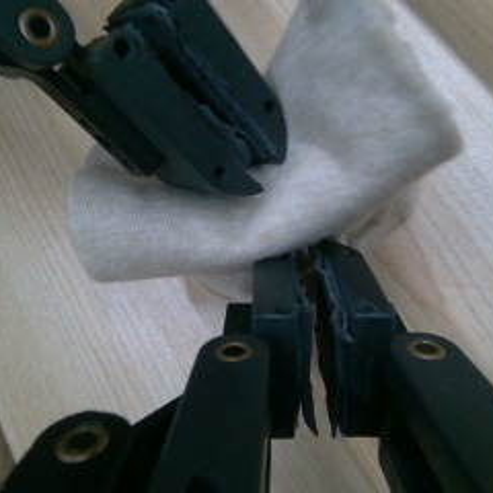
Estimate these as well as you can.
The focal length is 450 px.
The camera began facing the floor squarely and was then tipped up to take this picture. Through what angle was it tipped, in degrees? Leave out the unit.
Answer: 18
